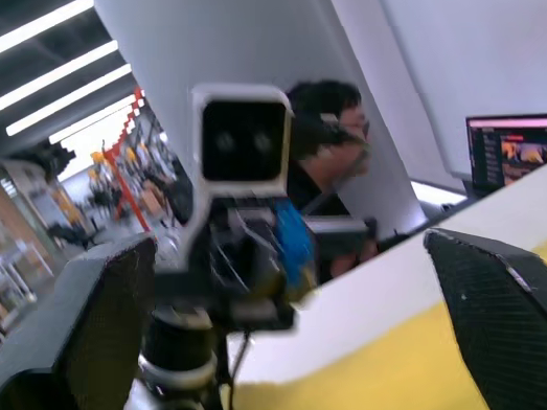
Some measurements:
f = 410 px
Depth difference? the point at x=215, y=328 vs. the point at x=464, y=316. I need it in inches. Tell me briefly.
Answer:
Approximately 8.8 inches.
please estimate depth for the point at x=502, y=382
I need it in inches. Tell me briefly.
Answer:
The point at x=502, y=382 sits about 3.0 inches away.
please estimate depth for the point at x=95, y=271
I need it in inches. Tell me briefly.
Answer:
Roughly 2.8 inches from the viewpoint.
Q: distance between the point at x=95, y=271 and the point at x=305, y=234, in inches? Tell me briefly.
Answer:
Close to 2.3 inches.
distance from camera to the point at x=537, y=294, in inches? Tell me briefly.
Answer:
Roughly 2.7 inches from the viewpoint.
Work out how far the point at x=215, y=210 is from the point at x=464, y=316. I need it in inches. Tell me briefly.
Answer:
It comes to 5.1 inches.
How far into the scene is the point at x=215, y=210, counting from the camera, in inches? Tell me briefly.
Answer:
Maybe 7.8 inches.
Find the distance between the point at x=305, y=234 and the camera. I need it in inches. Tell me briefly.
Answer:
Around 4.5 inches.
